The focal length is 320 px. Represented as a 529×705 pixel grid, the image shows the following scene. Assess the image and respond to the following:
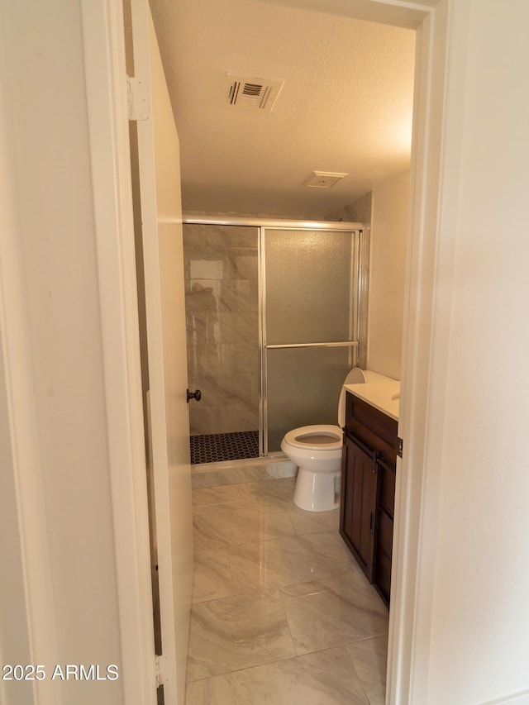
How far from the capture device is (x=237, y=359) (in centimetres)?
328

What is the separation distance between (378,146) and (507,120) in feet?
3.53

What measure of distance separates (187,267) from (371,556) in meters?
2.61

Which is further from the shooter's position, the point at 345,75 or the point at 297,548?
the point at 297,548

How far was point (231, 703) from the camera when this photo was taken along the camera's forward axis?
1103mm

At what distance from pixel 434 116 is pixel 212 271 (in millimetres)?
2485

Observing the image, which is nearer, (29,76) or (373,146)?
(29,76)

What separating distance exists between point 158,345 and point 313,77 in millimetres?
1167

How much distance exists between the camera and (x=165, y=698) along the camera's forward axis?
2.95 feet

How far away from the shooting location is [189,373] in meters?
3.16

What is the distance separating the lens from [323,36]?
40.3 inches

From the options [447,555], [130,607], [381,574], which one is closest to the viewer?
[130,607]

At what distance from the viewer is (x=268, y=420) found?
260cm

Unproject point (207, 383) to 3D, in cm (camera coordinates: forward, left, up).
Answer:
(324, 57, -31)

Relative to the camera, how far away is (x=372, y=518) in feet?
4.89

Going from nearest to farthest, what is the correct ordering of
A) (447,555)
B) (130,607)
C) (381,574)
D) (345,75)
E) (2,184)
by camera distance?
(2,184) → (130,607) → (447,555) → (345,75) → (381,574)

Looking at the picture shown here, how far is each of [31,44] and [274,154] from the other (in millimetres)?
1418

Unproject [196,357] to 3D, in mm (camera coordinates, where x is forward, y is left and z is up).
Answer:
(3176, 670, -49)

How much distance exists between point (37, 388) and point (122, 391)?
0.57ft

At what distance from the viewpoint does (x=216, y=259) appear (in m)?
3.08

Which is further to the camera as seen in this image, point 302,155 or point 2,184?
point 302,155

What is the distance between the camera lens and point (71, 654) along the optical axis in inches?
29.8

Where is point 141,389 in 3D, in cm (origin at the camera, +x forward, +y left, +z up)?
(78, 30, -9)
